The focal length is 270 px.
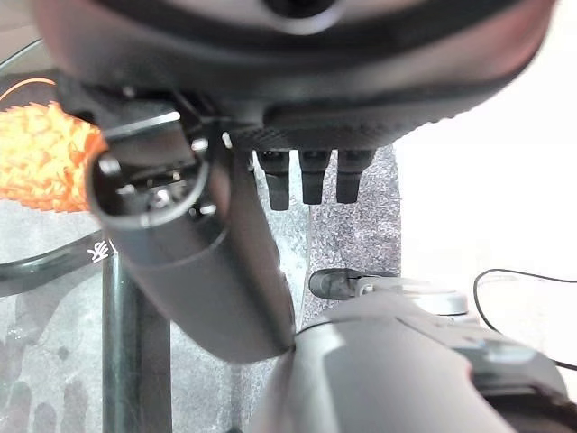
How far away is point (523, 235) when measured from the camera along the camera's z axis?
0.554 m

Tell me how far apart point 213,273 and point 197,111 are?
35mm

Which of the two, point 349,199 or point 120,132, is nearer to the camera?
point 120,132

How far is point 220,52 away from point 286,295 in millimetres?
68

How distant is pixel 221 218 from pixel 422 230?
1.982 ft

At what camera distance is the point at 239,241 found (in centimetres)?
6.3

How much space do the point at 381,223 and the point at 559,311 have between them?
387mm

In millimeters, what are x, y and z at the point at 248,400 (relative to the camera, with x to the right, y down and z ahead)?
(-80, 371, 574)

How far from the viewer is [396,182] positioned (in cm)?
59.1

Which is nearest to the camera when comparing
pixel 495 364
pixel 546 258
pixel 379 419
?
pixel 379 419

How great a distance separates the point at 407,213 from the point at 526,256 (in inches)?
9.66

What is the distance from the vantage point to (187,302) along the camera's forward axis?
0.065m

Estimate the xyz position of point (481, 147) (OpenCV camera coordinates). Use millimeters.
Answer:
(421, -166, 582)

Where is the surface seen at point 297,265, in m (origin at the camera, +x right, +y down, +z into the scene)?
(0.025, 0.093, 0.619)

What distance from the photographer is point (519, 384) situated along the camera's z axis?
0.360 feet

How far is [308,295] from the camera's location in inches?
24.15

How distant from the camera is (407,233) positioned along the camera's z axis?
58.2cm

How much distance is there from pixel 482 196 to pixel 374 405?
0.634 meters

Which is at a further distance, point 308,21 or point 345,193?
point 345,193

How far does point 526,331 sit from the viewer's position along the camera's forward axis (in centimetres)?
53.6

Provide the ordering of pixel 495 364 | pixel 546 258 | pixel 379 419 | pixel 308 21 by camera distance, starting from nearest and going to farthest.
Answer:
1. pixel 308 21
2. pixel 379 419
3. pixel 495 364
4. pixel 546 258

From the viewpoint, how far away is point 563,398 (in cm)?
9.0

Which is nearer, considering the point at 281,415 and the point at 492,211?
the point at 281,415
